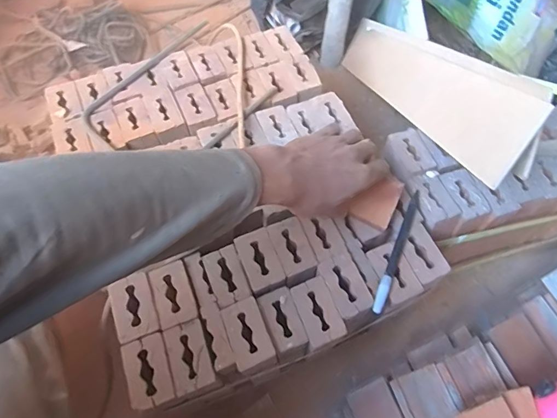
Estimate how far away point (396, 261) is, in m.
0.471
